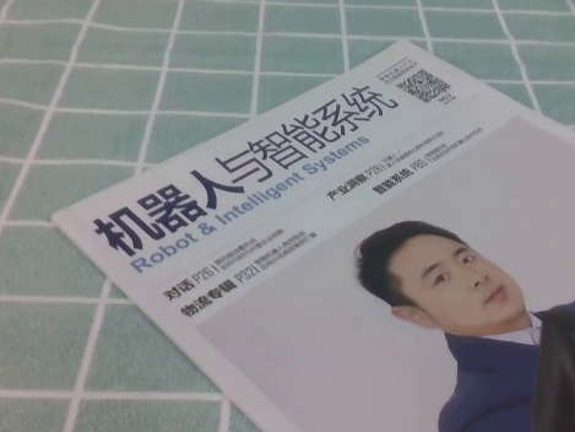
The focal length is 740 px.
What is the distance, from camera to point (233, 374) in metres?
0.255

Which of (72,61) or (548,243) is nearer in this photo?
(548,243)

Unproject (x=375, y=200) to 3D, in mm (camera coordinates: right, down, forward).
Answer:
(38, -7, 319)

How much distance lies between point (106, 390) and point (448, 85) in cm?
23.6

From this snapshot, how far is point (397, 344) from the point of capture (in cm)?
26.3

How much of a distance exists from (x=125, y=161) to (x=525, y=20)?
10.28 inches

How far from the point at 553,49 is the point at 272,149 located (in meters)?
0.187

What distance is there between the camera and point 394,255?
0.295m

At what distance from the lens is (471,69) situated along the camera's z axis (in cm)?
40.1

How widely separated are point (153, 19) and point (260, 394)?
26.5 centimetres

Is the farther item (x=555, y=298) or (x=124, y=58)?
(x=124, y=58)

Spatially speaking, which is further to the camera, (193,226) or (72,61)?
(72,61)

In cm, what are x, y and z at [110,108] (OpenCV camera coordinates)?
(-8.6, -5.3, 36.8)

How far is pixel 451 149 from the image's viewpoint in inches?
13.64

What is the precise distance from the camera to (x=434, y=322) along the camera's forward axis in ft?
0.886

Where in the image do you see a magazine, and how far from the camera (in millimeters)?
[300, 273], 289 millimeters

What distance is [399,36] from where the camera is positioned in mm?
427

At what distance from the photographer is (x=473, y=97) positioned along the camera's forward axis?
0.379 m
